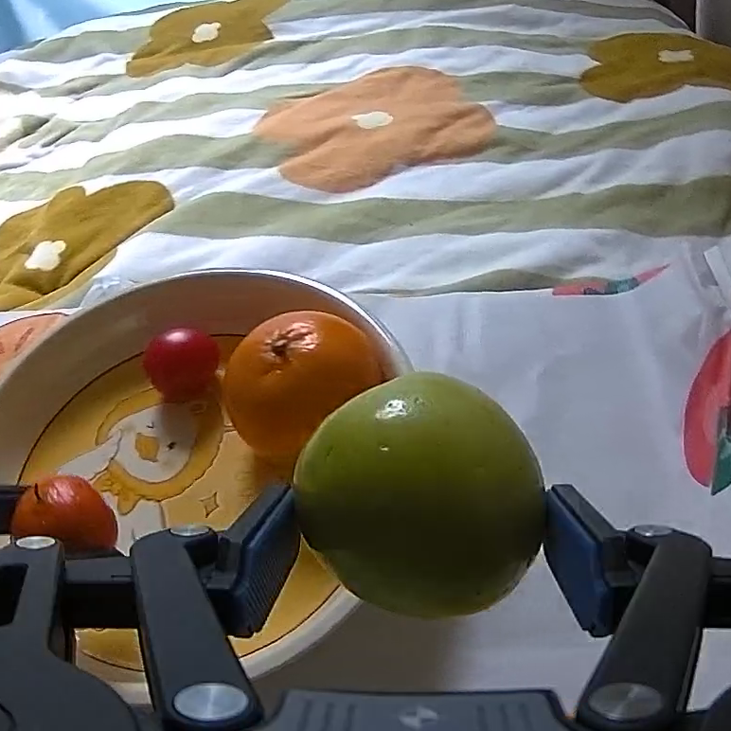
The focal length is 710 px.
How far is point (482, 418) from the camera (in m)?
0.129
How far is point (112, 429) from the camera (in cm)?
29.4
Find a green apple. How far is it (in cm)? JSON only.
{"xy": [421, 495], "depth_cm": 12.1}
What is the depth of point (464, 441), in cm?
12.5
